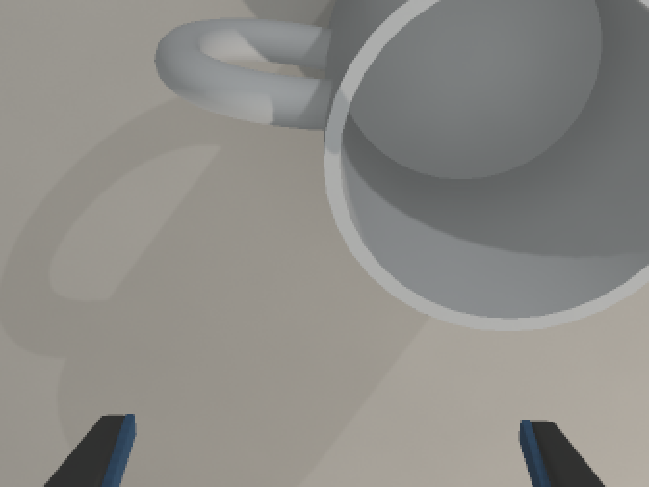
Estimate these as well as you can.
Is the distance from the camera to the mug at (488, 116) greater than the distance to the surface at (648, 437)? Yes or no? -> No.
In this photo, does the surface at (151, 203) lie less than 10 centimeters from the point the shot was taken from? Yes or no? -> No.
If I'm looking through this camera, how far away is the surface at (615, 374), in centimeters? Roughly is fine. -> 28 centimeters.
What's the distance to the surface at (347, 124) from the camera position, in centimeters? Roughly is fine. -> 22 centimeters.
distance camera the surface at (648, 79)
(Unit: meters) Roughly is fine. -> 0.20 meters.
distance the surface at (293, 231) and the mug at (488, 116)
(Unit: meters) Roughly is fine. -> 0.06 meters.
